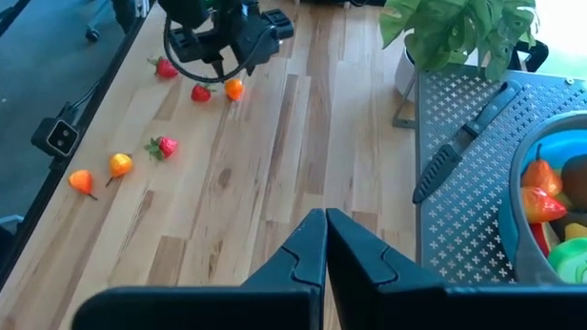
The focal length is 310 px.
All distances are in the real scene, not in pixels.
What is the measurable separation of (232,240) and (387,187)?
0.793ft

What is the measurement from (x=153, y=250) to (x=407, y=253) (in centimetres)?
34.9

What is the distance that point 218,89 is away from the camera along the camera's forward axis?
0.554 meters

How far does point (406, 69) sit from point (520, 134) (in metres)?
0.209

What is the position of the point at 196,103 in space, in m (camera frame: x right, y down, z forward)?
(-0.168, -0.107, 0.540)

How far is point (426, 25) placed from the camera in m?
0.367

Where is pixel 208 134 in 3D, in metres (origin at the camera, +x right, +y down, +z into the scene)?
(-0.140, -0.050, 0.510)

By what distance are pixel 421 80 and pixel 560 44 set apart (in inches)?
17.63

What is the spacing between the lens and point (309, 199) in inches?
18.04

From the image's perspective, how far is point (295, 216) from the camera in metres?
0.447

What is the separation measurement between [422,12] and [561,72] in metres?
0.403

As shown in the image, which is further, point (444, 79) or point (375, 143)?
point (375, 143)

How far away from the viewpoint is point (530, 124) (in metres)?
0.353

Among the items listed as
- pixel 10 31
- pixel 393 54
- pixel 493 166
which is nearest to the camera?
pixel 493 166

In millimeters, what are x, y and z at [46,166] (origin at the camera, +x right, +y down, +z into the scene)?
(-1114, 6, 1395)

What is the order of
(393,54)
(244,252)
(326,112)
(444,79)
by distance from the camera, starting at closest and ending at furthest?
(444,79)
(244,252)
(326,112)
(393,54)

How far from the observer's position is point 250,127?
517 mm

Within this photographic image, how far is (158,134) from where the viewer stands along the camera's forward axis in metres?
0.511

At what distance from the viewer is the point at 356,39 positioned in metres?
0.611

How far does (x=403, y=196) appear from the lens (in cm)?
46.0

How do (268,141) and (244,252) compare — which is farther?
(268,141)

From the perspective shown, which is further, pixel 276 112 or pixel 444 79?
pixel 276 112

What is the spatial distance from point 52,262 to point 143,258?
12.1cm
